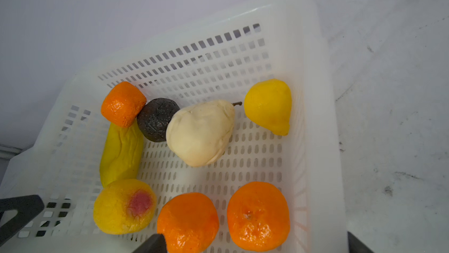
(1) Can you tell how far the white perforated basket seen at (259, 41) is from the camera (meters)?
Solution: 0.189 m
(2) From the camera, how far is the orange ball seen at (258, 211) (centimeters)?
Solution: 15.1 cm
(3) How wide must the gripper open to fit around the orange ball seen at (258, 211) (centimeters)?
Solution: 5.4 cm
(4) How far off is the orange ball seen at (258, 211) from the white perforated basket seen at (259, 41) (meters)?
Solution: 0.156 m
